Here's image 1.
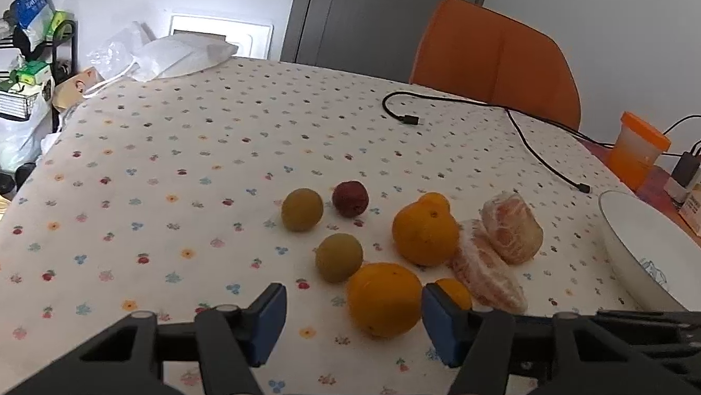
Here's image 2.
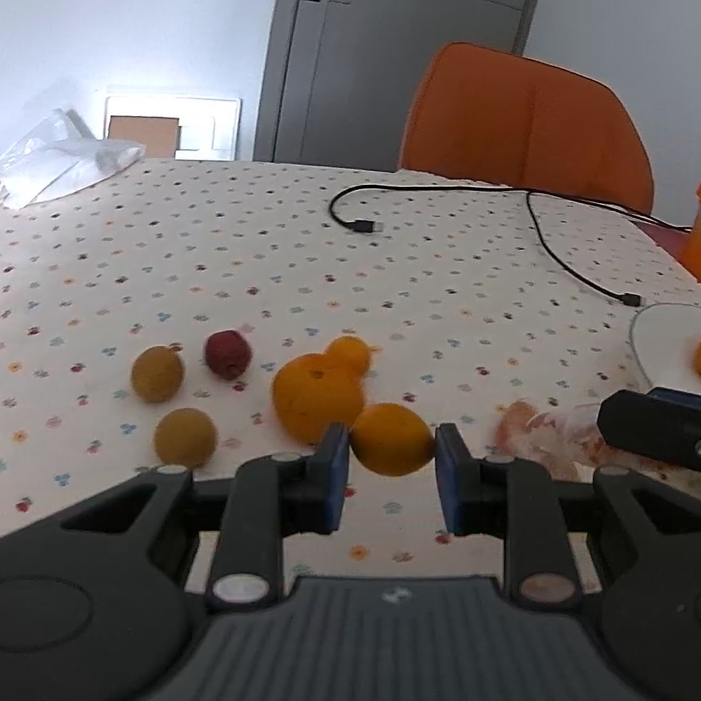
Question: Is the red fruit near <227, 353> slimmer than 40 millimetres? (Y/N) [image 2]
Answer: Y

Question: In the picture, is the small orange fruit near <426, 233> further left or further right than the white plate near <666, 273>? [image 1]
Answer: left

